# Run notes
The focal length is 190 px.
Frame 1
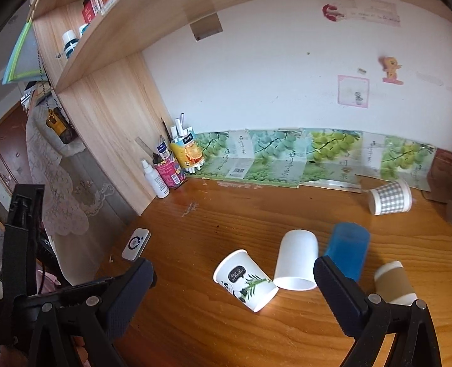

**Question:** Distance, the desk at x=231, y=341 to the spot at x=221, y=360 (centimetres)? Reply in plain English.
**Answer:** Straight-line distance, the desk at x=231, y=341 to the spot at x=221, y=360: 3.8 centimeters.

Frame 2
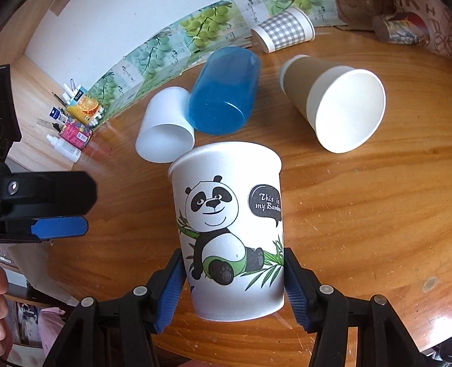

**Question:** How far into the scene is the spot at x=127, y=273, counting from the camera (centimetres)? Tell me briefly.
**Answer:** The depth of the spot at x=127, y=273 is 18.0 centimeters.

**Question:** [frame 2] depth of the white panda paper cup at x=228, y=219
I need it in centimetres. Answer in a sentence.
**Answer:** From the lens, the white panda paper cup at x=228, y=219 is about 8.3 centimeters away.

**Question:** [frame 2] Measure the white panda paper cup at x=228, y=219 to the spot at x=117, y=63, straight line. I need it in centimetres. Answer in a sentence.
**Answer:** The 3D distance between the white panda paper cup at x=228, y=219 and the spot at x=117, y=63 comes to 55.4 centimeters.

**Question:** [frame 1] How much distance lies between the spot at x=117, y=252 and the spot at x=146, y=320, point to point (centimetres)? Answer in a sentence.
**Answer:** From the spot at x=117, y=252 to the spot at x=146, y=320 it is 23.6 centimeters.

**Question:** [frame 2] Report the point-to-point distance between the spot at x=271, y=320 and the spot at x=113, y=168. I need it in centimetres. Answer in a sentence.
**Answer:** The direct distance between the spot at x=271, y=320 and the spot at x=113, y=168 works out to 31.8 centimeters.

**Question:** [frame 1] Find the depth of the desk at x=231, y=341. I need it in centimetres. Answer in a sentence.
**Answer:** The distance from the camera to the desk at x=231, y=341 is 22.5 centimeters.

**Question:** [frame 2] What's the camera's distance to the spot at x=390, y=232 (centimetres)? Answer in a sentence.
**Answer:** In camera coordinates, the spot at x=390, y=232 has a depth of 9.7 centimeters.

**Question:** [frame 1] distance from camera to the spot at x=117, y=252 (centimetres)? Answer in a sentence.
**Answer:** The range from the camera to the spot at x=117, y=252 is 45.4 centimeters.

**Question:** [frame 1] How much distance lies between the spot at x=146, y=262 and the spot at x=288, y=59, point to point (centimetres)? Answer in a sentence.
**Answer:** Going straight from the spot at x=146, y=262 to the spot at x=288, y=59 covers 43.5 centimeters.

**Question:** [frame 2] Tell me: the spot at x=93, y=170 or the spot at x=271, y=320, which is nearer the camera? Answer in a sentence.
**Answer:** Looking at the spot at x=93, y=170 and the spot at x=271, y=320, what sits nearer the lens is the spot at x=271, y=320.

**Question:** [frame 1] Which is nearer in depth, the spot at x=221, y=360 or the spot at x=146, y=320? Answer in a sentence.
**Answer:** When the spot at x=221, y=360 and the spot at x=146, y=320 are compared by distance to the camera, the closer is the spot at x=221, y=360.

